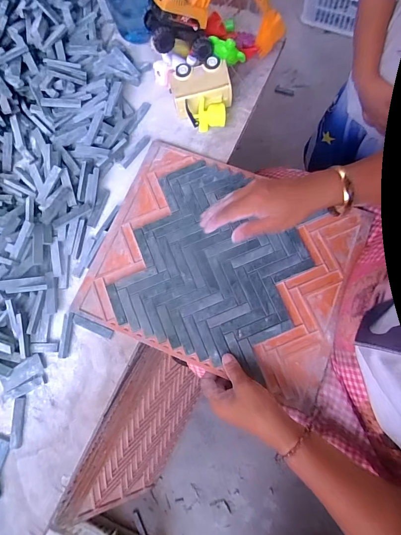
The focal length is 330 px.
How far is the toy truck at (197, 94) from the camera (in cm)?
53.8
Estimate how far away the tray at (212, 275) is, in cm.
48.4
